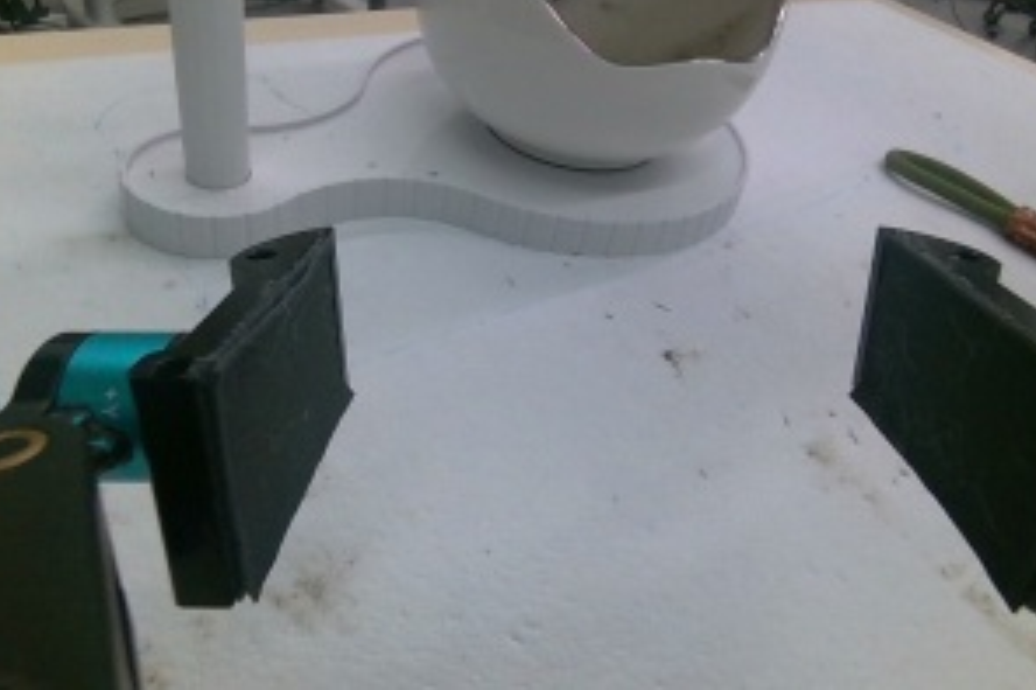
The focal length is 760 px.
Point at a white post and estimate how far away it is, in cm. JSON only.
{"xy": [208, 155], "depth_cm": 23.8}
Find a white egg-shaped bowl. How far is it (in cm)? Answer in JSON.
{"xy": [589, 113], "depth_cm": 25.5}
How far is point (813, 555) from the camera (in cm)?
19.3
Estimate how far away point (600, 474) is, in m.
0.200
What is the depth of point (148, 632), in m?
0.149
